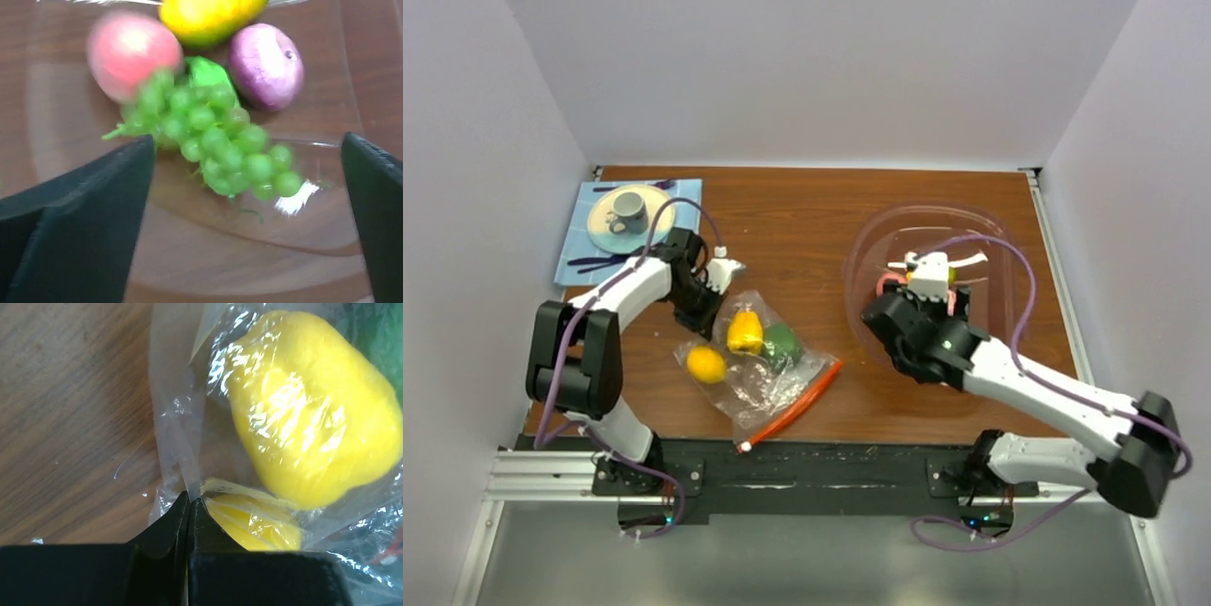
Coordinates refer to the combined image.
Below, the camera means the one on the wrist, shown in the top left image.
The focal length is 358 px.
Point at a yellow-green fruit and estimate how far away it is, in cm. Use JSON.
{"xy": [211, 2], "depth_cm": 29.6}
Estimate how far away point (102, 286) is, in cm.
10.0
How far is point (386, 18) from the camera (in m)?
0.339
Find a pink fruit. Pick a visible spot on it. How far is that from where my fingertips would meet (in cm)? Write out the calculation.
Where the fingertips would meet: at (246, 143), depth: about 14.9 cm
Pink fruit: at (132, 53), depth: about 26.1 cm
Ahead = object depth - fingertip depth = 26.1 - 14.9 = 11.2 cm
Right of the fingertips: about -8.5 cm
Down from the fingertips: about -5.2 cm
Total distance = sqrt(ahead^2 + right^2 + down^2) = sqrt(11.2^2 + (-8.5)^2 + (-5.2)^2) = 15.0 cm
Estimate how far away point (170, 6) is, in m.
0.292
